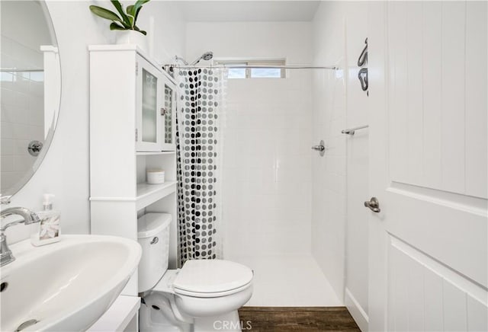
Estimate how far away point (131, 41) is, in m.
1.234
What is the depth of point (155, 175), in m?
1.653
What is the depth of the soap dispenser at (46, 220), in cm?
85.2
